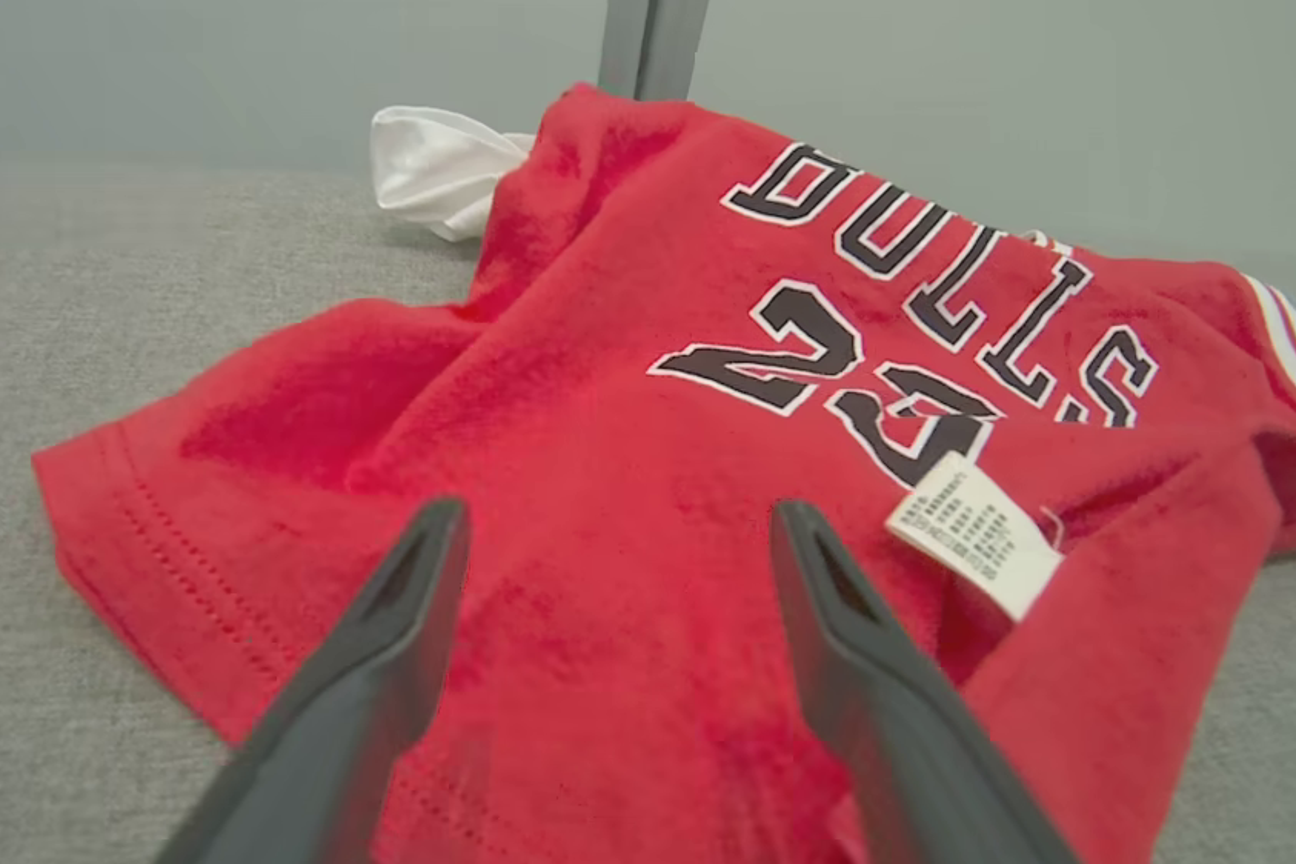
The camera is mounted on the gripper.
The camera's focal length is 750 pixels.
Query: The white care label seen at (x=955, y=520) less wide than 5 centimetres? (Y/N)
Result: Y.
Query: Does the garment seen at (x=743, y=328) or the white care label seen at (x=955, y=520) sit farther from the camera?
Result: The garment.
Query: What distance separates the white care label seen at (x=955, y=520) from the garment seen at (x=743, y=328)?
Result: Around 10.1 centimetres.
